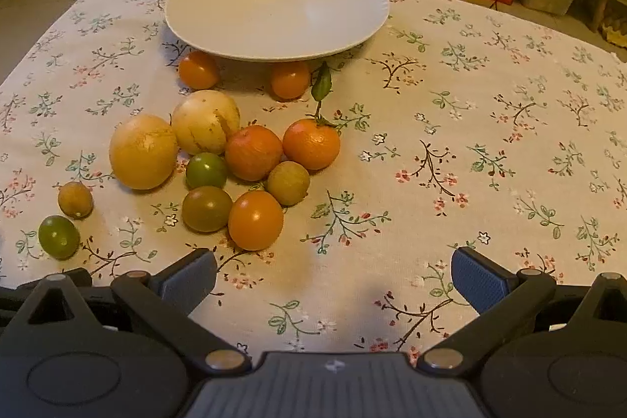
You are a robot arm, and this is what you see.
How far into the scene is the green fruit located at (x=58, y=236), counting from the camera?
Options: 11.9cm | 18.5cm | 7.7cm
18.5cm

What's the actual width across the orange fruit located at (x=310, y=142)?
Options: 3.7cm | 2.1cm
3.7cm

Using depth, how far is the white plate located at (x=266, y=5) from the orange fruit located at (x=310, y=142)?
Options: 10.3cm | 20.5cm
20.5cm

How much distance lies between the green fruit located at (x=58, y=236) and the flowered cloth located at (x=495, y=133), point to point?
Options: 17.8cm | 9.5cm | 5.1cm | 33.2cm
33.2cm

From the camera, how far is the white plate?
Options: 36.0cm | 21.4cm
36.0cm

